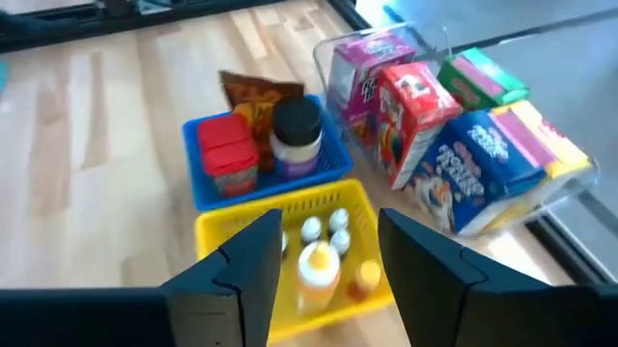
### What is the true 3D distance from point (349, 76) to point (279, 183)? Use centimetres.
14 cm

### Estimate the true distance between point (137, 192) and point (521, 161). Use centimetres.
37 cm

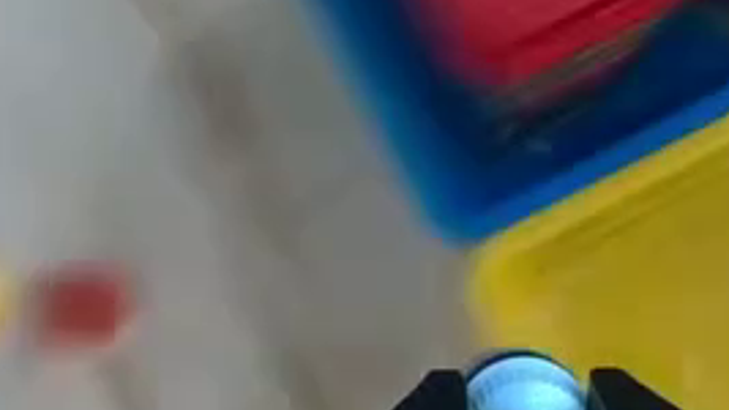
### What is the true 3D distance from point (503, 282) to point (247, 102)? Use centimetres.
10 cm

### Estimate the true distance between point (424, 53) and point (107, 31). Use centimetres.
10 cm

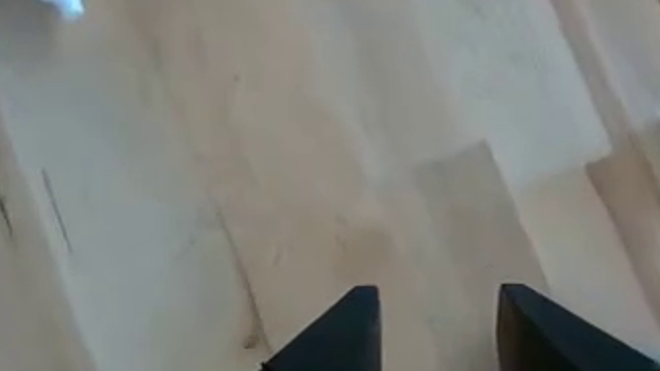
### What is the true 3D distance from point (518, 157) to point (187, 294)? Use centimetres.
11 cm

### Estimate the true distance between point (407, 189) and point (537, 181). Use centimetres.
5 cm

